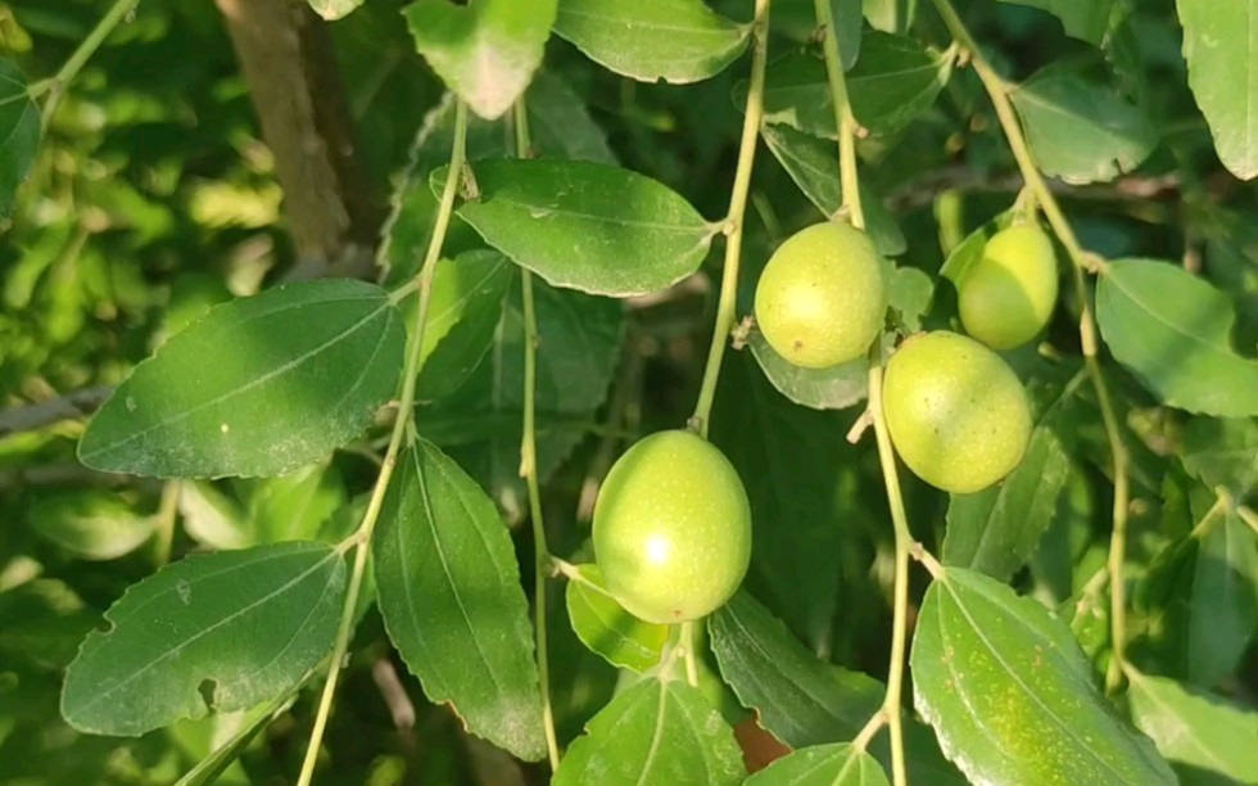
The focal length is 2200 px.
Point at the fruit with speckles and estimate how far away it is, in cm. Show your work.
Position in the image: (673, 528)
Opposite edges: (670, 620), (675, 430)
Apparent size = sqrt((675 - 670)^2 + (620 - 430)^2) = 190 px
Physical size ≈ 2.7 cm
Depth = focal length * physical size / apparent size = 2200 * 2.7 / 190 = 31.3 cm
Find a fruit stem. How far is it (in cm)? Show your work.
Position in the image: (533, 480)
Opposite edges: (517, 100), (553, 768)
Apparent size = sqrt((553 - 517)^2 + (768 - 100)^2) = 669 px
Physical size ≈ 10.8 cm
Depth = focal length * physical size / apparent size = 2200 * 10.8 / 669 = 35.5 cm
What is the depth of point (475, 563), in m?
0.346
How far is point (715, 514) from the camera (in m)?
0.310
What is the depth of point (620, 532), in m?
0.314
